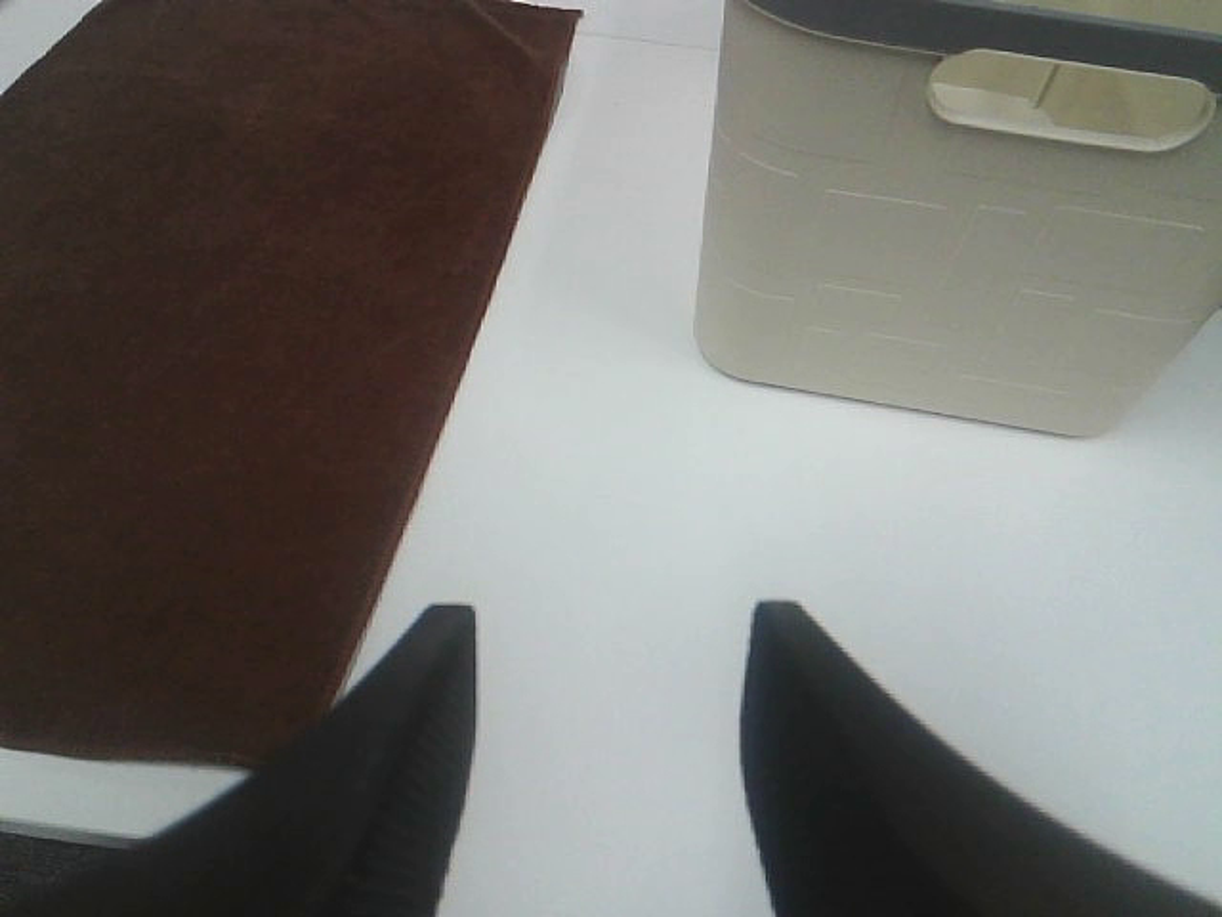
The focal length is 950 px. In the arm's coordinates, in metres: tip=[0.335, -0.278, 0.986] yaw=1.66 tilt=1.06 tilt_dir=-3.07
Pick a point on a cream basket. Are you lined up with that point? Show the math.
Cream basket: at (955, 230)
Going straight down, the gripper lands: below the picture
Gap right in the picture ≈ 0.140 m
Gap up in the picture ≈ 0.237 m
Picture right, in the arm's axes = (cos(yaw), sin(yaw)) = (cos(1.66), sin(1.66)) = (-0.089, 0.996)
Picture up, in the arm's axes = (-sin(yaw), cos(yaw)) = (-0.996, -0.089)
Move = gap right * picture right + gap up * picture up = 0.140 * (-0.089, 0.996) + 0.237 * (-0.996, -0.089) = (-0.249, 0.118) m
New position = tip + move = (0.335, -0.278) + (-0.249, 0.118) = (0.086, -0.160) m
Distance to move = sqrt((-0.249)^2 + 0.118^2) = 0.276 m
Lined up (within 0.02 m)? 0.276 >= 0.02, so no
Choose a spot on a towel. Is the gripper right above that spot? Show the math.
Towel: at (231, 325)
Going straight down, the gripper lands: below the picture
Gap right in the picture ≈ -0.175 m
Gap up in the picture ≈ 0.294 m
Picture right, in the arm's axes = (cos(yaw), sin(yaw)) = (cos(1.66), sin(1.66)) = (-0.089, 0.996)
Picture up, in the arm's axes = (-sin(yaw), cos(yaw)) = (-0.996, -0.089)
Move = gap right * picture right + gap up * picture up = -0.175 * (-0.089, 0.996) + 0.294 * (-0.996, -0.089) = (-0.277, -0.200) m
New position = tip + move = (0.335, -0.278) + (-0.277, -0.200) = (0.058, -0.478) m
Distance to move = sqrt((-0.277)^2 + (-0.200)^2) = 0.342 m
Lined up (within 0.02 m)? 0.342 >= 0.02, so no
